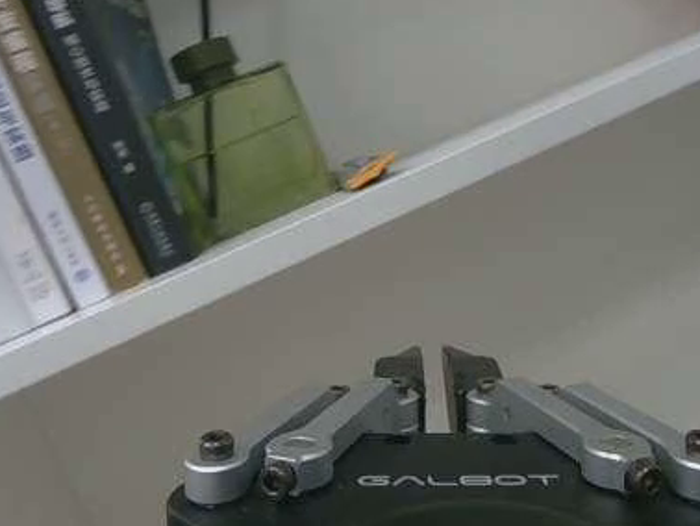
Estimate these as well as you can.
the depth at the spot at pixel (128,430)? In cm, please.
57.4 cm
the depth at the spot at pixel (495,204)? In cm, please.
59.3 cm
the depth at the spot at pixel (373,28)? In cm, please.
56.8 cm
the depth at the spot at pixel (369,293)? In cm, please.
58.7 cm
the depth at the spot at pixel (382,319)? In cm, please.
59.2 cm
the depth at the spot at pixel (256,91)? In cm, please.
43.4 cm
